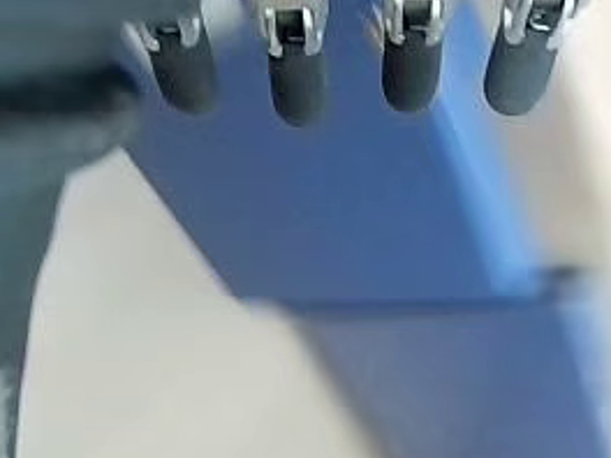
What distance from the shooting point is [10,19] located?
55 millimetres

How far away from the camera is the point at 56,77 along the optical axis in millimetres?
61

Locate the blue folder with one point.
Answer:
(424, 292)

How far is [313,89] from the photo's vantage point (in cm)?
18.3

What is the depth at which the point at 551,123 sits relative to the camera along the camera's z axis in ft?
1.351

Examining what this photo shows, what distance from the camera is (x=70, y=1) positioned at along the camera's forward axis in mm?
58

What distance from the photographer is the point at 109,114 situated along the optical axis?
65mm
